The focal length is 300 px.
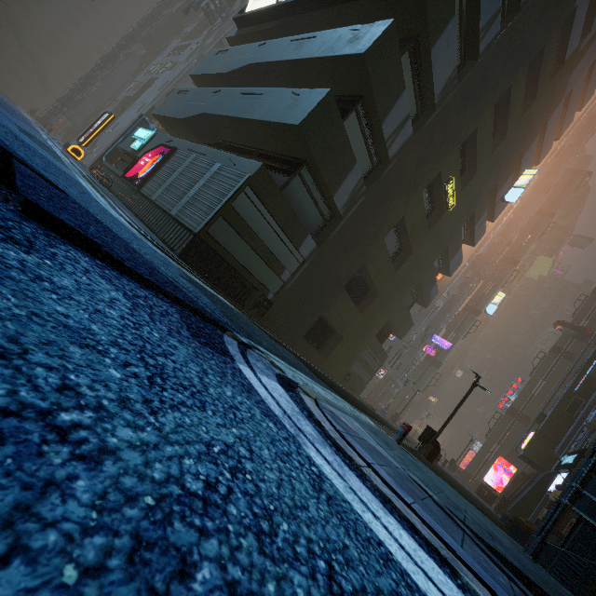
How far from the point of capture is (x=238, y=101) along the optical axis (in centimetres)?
1126

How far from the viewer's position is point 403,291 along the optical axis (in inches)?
707

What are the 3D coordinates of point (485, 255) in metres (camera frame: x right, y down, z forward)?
(24.28, -5.48, 38.56)

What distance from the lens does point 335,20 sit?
11914mm

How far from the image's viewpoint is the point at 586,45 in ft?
61.1

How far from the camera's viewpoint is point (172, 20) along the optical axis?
128 ft

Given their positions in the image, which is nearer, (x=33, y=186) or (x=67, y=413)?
(x=67, y=413)

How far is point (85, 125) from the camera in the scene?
3794cm

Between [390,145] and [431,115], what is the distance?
102 inches

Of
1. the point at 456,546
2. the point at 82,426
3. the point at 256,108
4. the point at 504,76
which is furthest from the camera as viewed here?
the point at 504,76

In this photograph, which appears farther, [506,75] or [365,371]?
[365,371]

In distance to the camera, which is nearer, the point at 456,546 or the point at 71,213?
the point at 456,546

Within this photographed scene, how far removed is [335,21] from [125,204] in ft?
36.2

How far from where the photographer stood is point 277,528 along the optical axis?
938 mm

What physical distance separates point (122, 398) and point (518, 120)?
77.6 ft

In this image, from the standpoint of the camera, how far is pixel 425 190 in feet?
50.8

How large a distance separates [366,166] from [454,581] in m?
12.2

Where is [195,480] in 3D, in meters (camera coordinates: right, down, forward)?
(-0.29, 0.52, 0.85)

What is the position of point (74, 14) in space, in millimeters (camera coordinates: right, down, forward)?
(-50637, -64112, 67375)

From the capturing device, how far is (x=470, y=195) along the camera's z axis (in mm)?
17797

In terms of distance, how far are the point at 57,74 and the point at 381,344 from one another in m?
95.3

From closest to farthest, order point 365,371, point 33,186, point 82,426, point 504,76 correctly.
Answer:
1. point 82,426
2. point 33,186
3. point 504,76
4. point 365,371

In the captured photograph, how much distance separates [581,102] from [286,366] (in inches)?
1309
